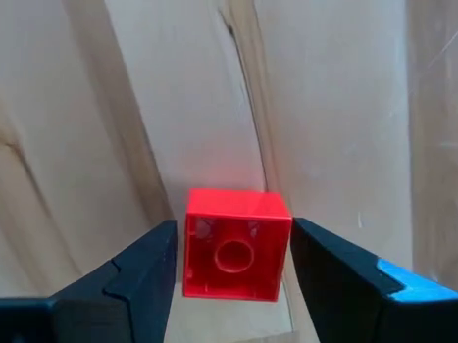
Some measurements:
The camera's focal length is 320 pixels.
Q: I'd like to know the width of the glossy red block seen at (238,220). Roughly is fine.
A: 3 cm
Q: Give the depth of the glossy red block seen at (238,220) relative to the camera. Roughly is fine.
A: 10 cm
